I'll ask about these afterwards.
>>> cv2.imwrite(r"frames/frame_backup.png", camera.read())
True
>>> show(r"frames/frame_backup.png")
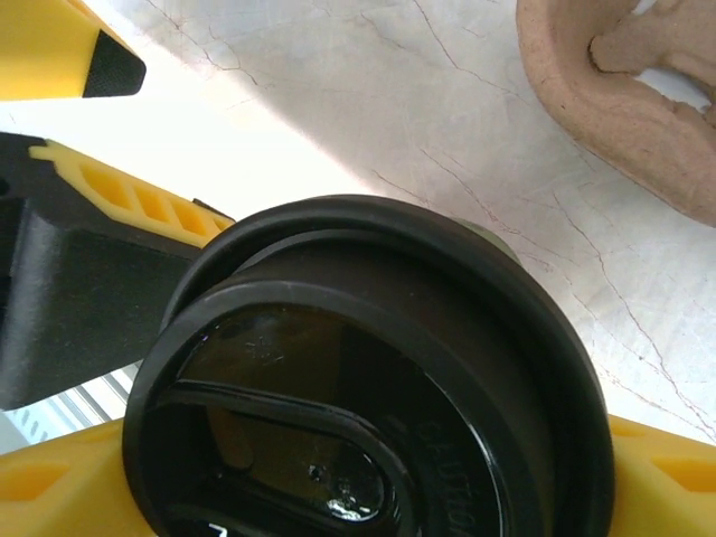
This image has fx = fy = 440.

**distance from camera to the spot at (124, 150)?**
Approx. 233 millimeters

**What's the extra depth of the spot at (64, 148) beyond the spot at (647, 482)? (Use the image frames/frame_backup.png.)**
Approx. 25 millimeters

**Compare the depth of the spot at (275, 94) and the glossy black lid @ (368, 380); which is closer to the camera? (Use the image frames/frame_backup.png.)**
The glossy black lid @ (368, 380)

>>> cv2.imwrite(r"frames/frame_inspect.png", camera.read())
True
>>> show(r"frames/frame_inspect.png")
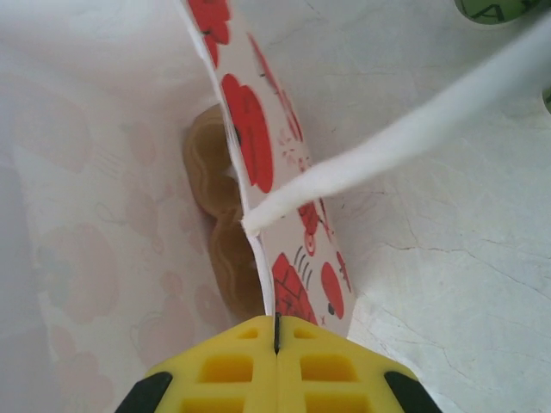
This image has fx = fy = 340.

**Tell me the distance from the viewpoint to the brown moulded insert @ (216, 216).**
Approx. 337 millimeters

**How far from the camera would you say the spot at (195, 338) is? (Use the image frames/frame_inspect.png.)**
Approx. 253 millimeters

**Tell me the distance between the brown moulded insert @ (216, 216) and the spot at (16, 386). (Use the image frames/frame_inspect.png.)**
Approx. 214 millimeters

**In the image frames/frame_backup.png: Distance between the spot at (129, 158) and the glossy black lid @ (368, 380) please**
Approx. 221 millimeters

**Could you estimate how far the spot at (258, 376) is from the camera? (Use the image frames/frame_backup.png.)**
Approx. 70 millimeters

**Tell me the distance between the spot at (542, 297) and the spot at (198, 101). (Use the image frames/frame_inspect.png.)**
Approx. 335 millimeters

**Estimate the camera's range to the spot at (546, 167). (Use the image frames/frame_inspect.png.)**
Approx. 268 millimeters

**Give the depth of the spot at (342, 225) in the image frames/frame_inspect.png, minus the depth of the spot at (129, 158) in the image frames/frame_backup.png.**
87 millimeters

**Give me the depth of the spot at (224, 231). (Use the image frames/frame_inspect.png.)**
Approx. 323 millimeters

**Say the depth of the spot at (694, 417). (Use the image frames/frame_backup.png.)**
Approx. 153 millimeters

